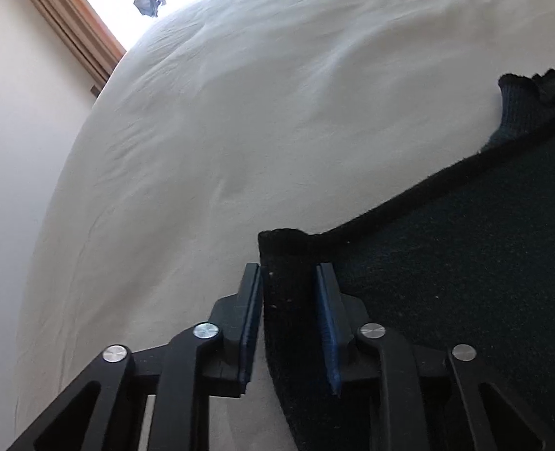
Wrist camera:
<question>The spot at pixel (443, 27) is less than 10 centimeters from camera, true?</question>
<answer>No.</answer>
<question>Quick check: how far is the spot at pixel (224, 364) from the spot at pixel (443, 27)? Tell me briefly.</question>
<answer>Around 35.3 centimeters.</answer>
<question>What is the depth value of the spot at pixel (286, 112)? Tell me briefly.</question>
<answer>Approximately 26.7 centimeters.</answer>
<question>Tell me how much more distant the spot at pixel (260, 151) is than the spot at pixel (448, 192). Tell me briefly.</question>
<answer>Around 11.5 centimeters, I think.</answer>
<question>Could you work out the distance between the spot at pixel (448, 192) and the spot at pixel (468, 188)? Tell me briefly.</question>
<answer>Roughly 1.2 centimeters.</answer>
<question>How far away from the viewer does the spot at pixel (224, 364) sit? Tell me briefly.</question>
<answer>7.4 centimeters.</answer>
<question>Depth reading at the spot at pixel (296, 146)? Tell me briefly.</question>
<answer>The depth is 24.0 centimeters.</answer>
